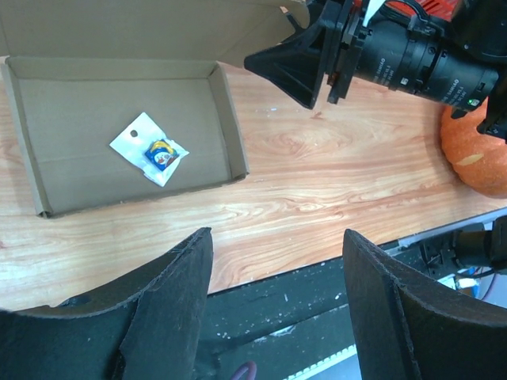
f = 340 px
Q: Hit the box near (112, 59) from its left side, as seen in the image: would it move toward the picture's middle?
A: Yes
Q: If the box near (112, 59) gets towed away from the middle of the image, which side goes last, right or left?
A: Right
